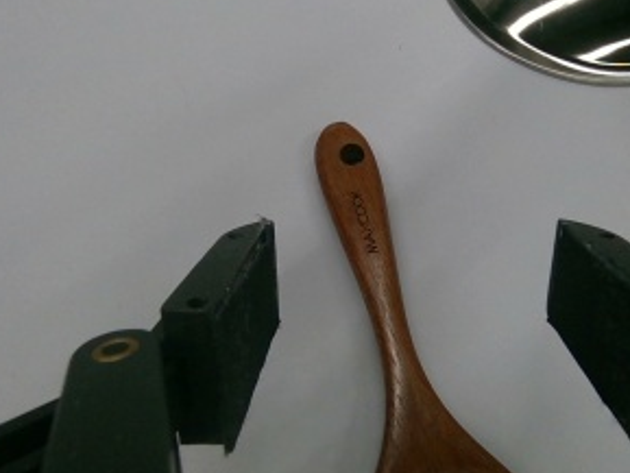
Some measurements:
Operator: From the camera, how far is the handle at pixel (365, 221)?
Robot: 16.6 cm from the camera.
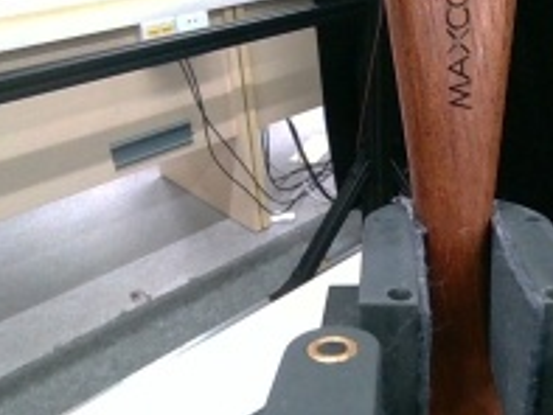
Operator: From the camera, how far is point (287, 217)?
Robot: 195.9 cm from the camera.
